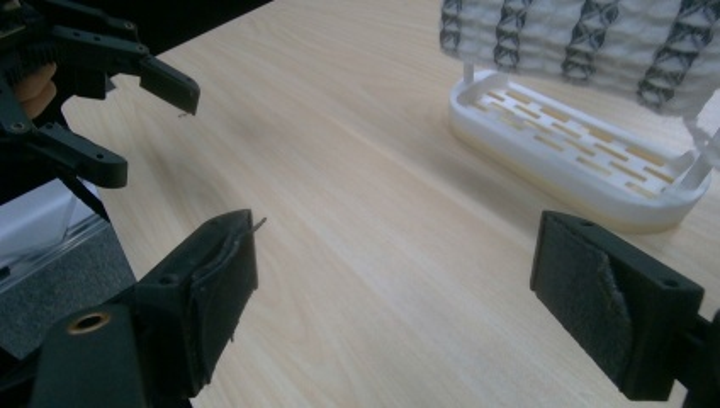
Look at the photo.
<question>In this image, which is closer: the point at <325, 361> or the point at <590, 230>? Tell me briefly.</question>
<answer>Going with the point at <590, 230>.</answer>
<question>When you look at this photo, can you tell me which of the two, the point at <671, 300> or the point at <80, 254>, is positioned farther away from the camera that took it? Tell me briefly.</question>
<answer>the point at <80, 254></answer>
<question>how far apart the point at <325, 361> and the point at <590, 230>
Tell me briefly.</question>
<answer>They're about 149 millimetres apart.</answer>
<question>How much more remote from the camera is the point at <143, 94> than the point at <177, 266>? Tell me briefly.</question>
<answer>343 millimetres.</answer>
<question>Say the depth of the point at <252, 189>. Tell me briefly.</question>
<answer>Approximately 283 millimetres.</answer>
